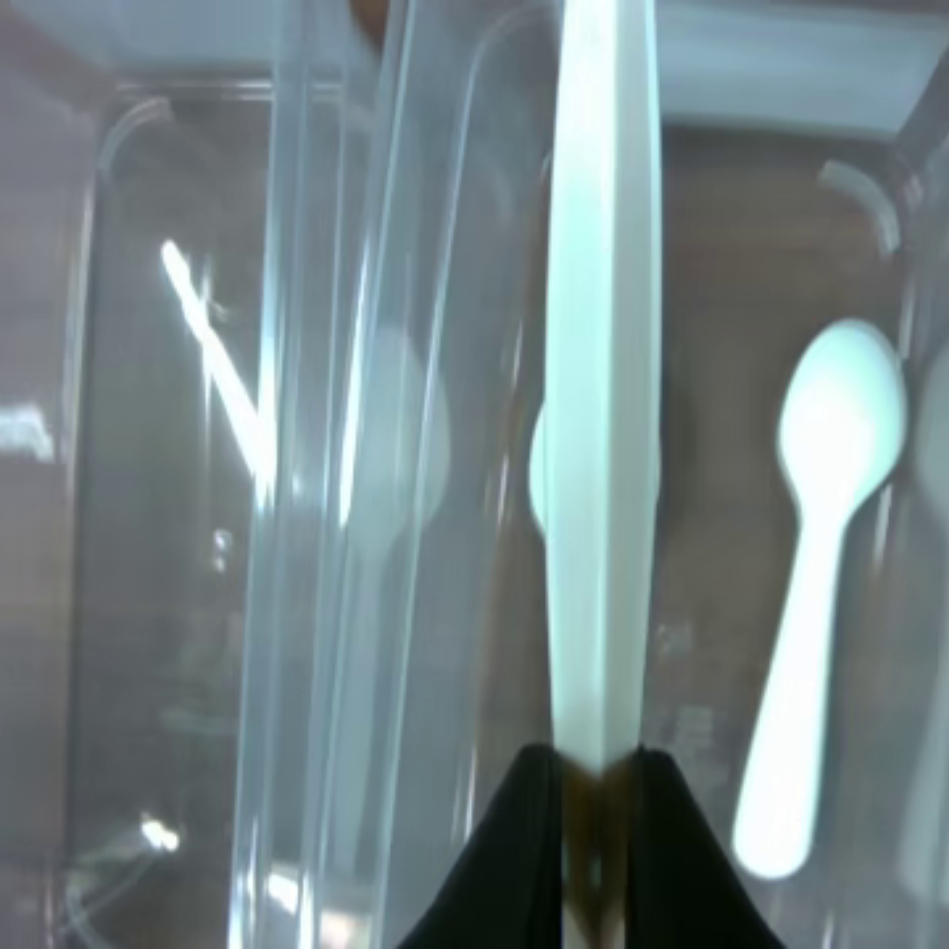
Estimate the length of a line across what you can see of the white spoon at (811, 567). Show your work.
Real size ≈ 15.8 cm
Opposite edges: (745, 865), (866, 322)
Size in the image = √((866 − 745)² + (865 − 322)²) = 556 px
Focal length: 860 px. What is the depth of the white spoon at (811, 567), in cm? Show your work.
Depth = focal length × real size / size in the image = 860 × 15.8 / 556 = 24.4 cm
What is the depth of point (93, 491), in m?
0.276
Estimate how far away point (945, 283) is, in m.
0.242
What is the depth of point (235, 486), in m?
0.269
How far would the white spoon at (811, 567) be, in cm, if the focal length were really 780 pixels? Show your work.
Depth = focal length × real size / size in the image = 780 × 15.8 / 556 = 22.2 cm
